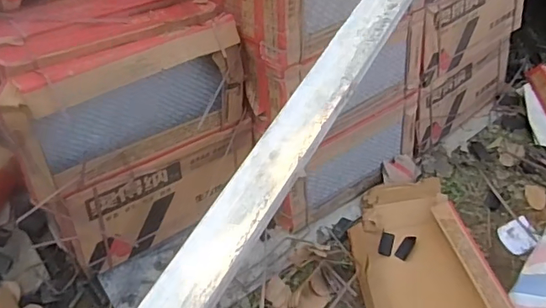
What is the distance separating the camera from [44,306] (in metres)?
1.36

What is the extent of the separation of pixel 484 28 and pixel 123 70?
1.32 m

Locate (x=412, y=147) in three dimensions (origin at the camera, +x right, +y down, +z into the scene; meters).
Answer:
(0.515, -0.027, 1.811)

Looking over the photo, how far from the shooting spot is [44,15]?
1198mm

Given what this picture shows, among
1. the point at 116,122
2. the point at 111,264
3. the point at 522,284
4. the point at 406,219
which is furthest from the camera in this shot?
the point at 406,219

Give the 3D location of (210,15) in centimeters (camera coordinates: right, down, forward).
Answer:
(-18.4, -40.5, 135.8)

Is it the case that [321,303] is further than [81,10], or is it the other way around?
[321,303]

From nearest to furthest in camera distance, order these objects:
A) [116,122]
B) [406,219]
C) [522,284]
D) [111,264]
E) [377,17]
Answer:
[377,17]
[116,122]
[111,264]
[522,284]
[406,219]

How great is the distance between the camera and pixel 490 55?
1929 mm

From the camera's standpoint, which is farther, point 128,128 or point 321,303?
point 321,303

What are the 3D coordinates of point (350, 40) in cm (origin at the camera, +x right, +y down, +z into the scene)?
(12.5, -18.3, 76.7)

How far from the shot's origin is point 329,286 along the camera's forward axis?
59.39 inches

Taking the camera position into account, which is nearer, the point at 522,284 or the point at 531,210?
the point at 522,284

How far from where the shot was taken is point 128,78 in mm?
1180

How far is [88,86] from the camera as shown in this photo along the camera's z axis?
3.642 ft

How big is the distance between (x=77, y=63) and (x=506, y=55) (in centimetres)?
167.7

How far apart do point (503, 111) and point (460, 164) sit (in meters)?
0.36

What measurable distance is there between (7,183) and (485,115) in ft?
6.04

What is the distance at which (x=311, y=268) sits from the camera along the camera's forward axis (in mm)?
1577

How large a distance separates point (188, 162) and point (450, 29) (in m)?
1.00

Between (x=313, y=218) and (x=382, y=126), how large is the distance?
0.39 meters

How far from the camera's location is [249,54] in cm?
133.7

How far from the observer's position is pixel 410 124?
1.75 metres
